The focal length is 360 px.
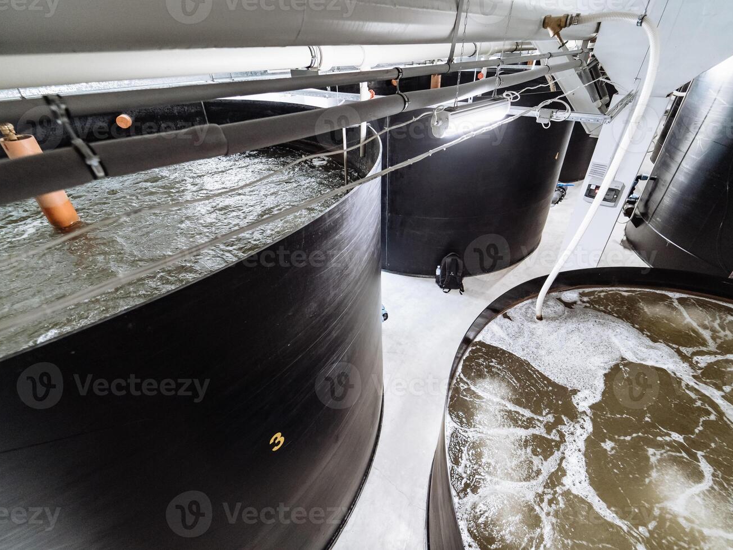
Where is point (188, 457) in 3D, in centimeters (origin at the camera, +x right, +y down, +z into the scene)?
(-64, 66, 130)

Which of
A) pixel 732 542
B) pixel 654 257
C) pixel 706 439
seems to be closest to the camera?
pixel 732 542

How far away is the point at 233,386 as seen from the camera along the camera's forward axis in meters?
1.34

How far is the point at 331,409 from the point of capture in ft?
6.78

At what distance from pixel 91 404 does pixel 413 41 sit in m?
1.53

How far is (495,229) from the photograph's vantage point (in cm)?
512

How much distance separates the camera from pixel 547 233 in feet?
21.4

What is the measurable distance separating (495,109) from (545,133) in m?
3.28

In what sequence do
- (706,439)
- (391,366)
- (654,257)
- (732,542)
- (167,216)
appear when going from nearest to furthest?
(732,542) < (706,439) < (167,216) < (391,366) < (654,257)

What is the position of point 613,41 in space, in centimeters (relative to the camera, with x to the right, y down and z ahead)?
(180, -169, 252)

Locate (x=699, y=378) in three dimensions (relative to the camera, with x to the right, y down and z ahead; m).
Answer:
(1.75, 0.54, 1.81)

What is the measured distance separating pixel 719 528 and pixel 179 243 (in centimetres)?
254

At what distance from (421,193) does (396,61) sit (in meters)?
1.75

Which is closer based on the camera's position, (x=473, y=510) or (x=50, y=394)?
(x=50, y=394)

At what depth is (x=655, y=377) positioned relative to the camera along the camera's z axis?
71.7 inches

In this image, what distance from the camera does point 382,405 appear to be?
352 centimetres

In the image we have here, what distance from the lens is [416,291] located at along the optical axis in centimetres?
517

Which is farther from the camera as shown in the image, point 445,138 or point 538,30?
point 445,138

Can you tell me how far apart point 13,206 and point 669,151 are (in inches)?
282

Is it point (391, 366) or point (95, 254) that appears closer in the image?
point (95, 254)

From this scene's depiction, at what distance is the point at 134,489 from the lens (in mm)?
1208

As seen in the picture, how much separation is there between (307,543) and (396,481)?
0.94 metres

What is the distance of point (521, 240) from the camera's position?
5.57 meters
